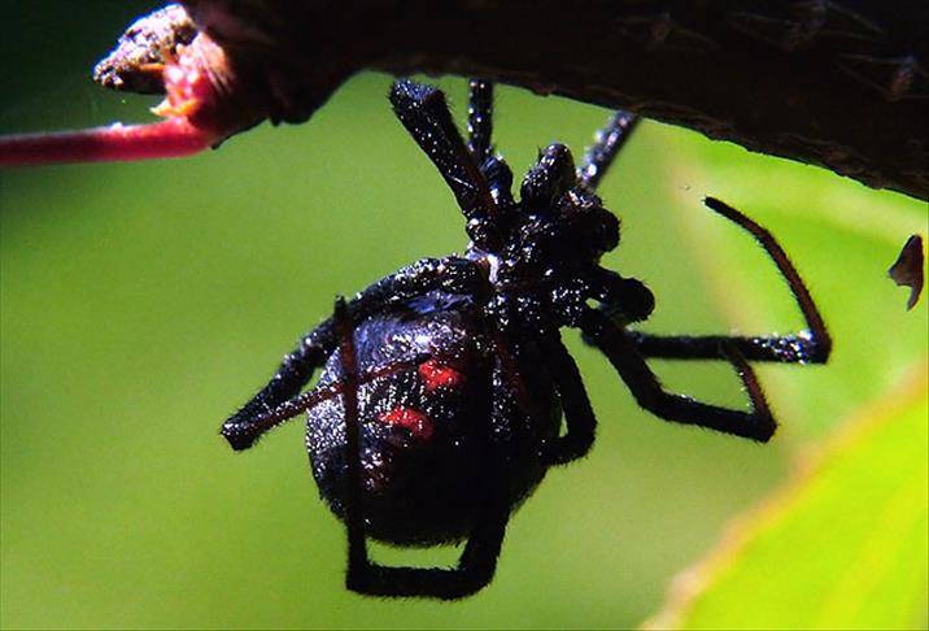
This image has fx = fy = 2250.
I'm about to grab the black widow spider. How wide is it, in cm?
I'd put it at 1.5 cm.

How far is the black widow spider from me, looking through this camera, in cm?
Depth: 7.1 cm.

